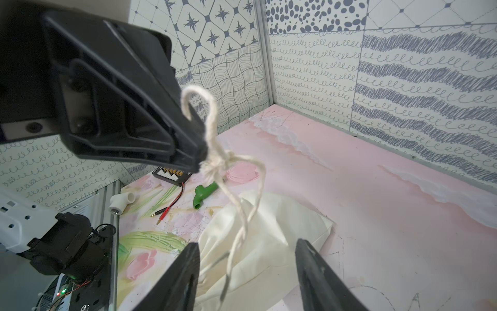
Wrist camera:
Compute the distance from the fingertips to the bag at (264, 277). No need to be exact.
Answer:
154 millimetres
Could you tell me how far to the left or right the small green fitting is from the fingers? No need to be exact.
Answer:
124 millimetres to the left
how far ahead along the gripper direction is the small green fitting
No need to be exact.
Answer:
322 millimetres
